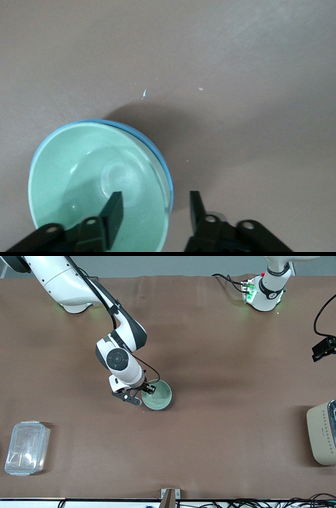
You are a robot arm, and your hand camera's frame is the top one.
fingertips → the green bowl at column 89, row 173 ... 0.086 m
